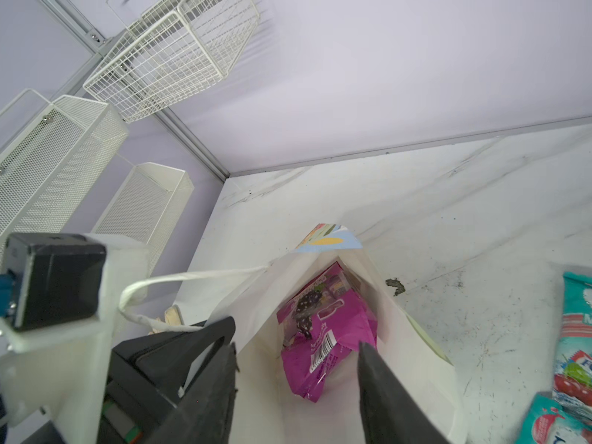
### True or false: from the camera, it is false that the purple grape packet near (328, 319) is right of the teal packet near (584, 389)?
true

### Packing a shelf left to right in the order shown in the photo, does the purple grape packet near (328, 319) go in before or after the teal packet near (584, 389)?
before

